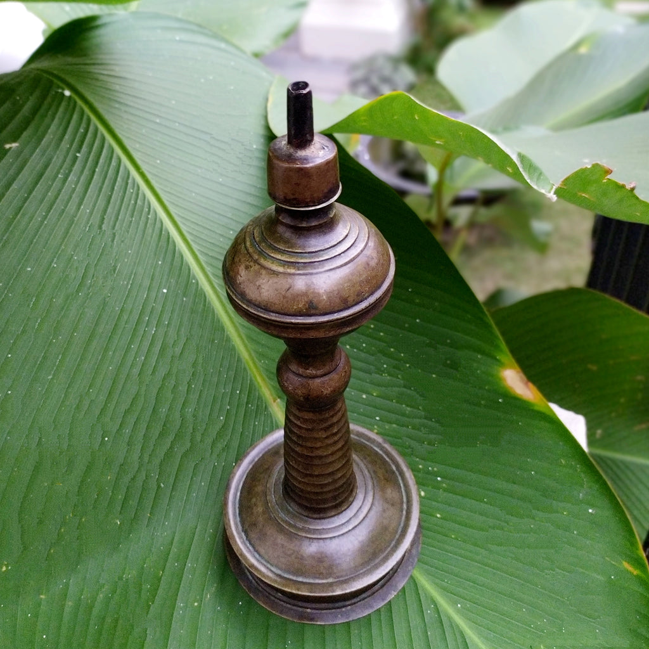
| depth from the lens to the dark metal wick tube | 344 millimetres |
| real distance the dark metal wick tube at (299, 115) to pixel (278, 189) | 28 millimetres |
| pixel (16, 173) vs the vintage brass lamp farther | pixel (16, 173) |
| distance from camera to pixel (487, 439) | 478 millimetres |
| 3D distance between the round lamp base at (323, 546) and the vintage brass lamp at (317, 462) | 40 millimetres |
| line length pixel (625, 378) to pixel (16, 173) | 370 millimetres |
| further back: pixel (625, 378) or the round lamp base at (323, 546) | pixel (625, 378) |
